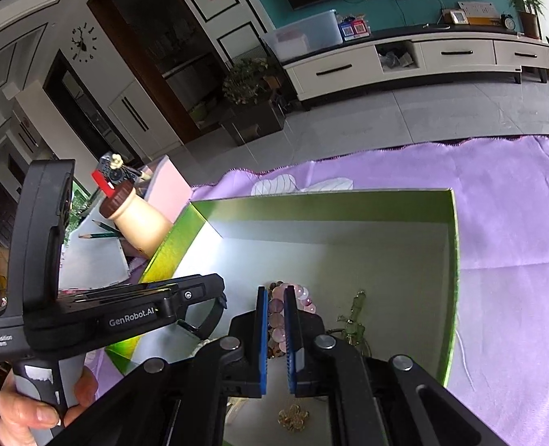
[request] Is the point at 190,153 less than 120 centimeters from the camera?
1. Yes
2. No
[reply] 2
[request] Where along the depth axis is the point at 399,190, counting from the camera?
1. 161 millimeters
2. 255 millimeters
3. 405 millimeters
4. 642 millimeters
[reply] 1
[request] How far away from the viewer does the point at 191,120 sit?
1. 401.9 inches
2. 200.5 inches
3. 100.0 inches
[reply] 3
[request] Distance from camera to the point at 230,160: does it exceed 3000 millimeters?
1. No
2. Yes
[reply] 1
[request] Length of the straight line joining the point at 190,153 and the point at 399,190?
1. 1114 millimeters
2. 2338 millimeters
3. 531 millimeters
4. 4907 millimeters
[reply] 2
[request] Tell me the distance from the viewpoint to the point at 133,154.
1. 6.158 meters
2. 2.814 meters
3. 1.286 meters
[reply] 2
